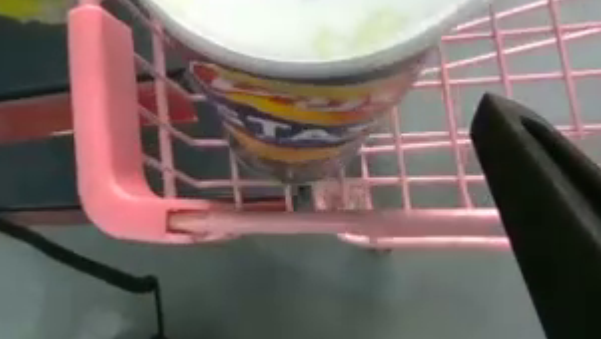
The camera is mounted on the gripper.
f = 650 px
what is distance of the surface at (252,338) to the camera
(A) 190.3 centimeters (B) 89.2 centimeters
B
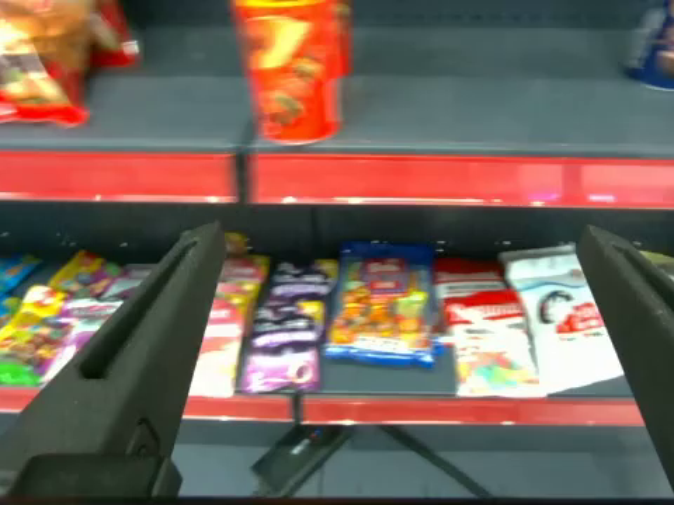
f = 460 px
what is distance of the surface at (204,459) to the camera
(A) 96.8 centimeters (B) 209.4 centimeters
A
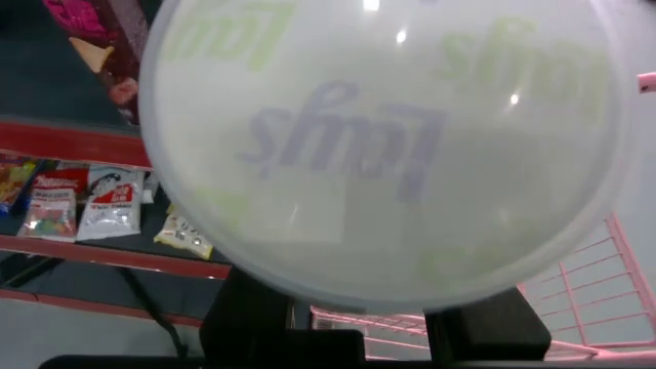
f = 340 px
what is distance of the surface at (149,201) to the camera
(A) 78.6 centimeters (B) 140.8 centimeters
A
